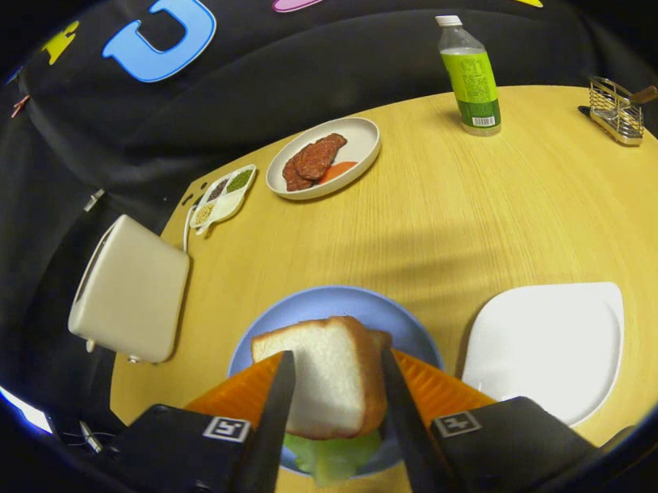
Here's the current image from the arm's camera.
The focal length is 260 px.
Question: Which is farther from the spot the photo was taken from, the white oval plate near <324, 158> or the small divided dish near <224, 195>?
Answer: The small divided dish.

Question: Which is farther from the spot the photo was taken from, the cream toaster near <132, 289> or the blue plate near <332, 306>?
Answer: The cream toaster.

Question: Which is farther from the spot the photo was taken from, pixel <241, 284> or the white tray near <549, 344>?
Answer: Pixel <241, 284>.

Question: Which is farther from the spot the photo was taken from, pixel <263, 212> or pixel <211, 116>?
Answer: Pixel <211, 116>.

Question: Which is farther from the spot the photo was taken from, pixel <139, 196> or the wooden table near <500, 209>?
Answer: Pixel <139, 196>.

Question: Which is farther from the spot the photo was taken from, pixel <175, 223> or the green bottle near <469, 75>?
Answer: Pixel <175, 223>.

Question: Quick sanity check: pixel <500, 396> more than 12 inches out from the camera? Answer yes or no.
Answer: No.

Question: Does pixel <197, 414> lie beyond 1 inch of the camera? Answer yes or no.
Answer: Yes.

